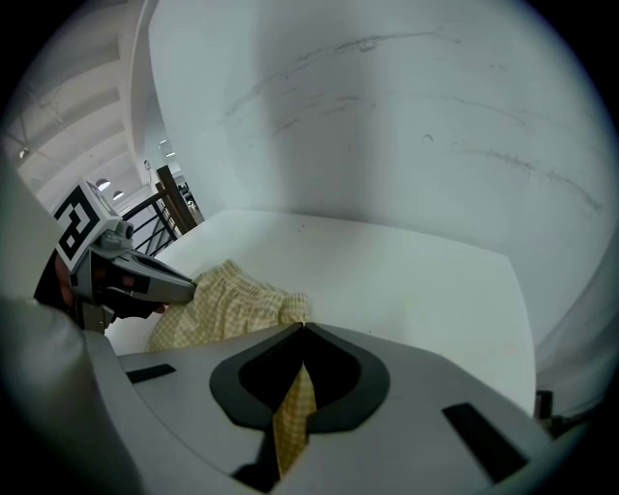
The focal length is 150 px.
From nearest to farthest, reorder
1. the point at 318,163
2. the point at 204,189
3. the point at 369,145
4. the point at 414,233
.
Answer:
the point at 369,145 < the point at 414,233 < the point at 318,163 < the point at 204,189

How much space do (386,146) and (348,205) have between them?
0.392 feet

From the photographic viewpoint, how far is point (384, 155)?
0.177 m

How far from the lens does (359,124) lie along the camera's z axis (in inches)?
6.62

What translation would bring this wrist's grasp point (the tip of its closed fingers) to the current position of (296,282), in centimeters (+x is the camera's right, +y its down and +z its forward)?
(-0.5, -0.8, 8.4)

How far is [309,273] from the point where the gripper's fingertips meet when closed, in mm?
96

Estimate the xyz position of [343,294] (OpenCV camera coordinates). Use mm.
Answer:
(45, 53, 163)

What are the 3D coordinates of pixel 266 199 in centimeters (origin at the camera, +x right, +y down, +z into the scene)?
(-10.9, -13.8, 38.7)

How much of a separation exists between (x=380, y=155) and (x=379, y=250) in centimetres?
14.4

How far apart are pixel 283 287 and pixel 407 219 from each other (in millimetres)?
222

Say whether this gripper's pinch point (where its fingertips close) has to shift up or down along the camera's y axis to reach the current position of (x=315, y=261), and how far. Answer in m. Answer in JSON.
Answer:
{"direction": "up", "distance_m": 0.035}

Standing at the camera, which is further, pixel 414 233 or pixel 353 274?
pixel 414 233

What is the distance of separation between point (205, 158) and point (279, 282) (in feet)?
1.896

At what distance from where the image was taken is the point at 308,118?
20.0cm

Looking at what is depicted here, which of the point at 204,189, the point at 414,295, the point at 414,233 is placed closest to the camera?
the point at 414,295

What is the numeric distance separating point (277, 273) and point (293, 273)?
0.085ft

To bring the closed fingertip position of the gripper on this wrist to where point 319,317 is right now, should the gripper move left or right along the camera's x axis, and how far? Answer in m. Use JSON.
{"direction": "right", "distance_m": 0.022}

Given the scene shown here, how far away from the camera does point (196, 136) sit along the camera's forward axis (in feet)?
1.279

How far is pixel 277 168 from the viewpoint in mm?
303

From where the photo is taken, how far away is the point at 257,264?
23.5 centimetres

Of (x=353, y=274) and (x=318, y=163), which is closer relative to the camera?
(x=353, y=274)

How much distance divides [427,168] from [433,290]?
162 millimetres

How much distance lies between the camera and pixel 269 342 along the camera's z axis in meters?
0.077

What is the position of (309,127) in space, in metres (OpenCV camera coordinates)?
(0.008, -0.211, 0.209)

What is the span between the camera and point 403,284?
5.97 inches

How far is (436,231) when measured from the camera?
0.619 ft

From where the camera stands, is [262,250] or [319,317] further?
[262,250]
